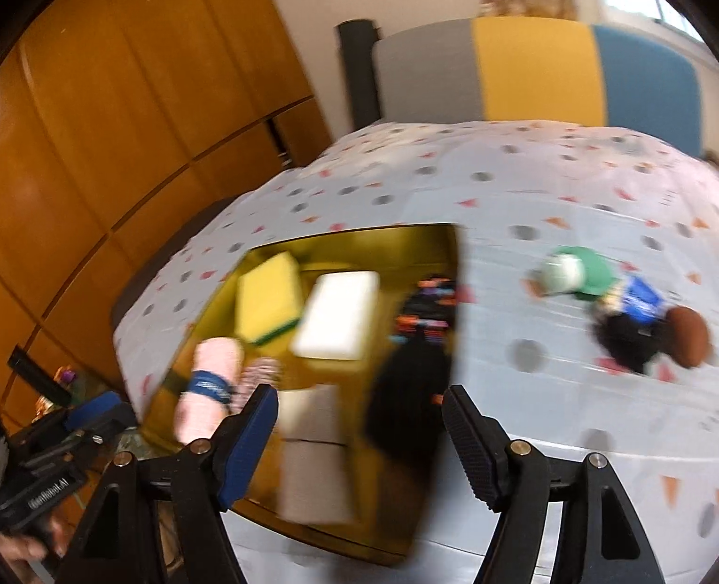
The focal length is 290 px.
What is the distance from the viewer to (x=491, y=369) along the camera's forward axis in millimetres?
209

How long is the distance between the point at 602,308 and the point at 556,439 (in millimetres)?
126

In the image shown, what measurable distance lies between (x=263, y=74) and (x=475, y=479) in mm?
1453

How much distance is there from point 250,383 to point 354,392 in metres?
0.10

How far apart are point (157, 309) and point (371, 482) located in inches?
20.39

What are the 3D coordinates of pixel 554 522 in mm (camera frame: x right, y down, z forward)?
(131, 149, 111)

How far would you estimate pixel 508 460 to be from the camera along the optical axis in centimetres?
6.4

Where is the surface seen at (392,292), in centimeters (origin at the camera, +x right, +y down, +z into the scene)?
(3.4, 0.0, 29.8)

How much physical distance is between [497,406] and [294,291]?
0.23 meters

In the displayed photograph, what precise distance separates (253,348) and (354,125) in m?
1.10

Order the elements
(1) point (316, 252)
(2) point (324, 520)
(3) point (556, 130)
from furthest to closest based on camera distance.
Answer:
(3) point (556, 130), (1) point (316, 252), (2) point (324, 520)

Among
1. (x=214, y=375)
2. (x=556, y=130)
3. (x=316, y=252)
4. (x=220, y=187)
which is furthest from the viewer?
(x=220, y=187)

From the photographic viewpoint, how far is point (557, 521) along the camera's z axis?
11.1 cm

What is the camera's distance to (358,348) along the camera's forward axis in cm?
24.6

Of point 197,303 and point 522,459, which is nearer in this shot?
point 522,459

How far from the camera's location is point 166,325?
1.360 ft

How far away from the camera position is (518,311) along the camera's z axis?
0.778 feet

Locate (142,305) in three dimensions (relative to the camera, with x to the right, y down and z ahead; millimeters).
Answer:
(-493, 22, 522)

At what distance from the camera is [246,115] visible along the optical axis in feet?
3.23

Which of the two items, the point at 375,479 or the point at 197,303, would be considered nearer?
the point at 375,479

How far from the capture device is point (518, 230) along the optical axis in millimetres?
310

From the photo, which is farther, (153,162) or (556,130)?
(153,162)

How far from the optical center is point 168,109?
27.74 inches
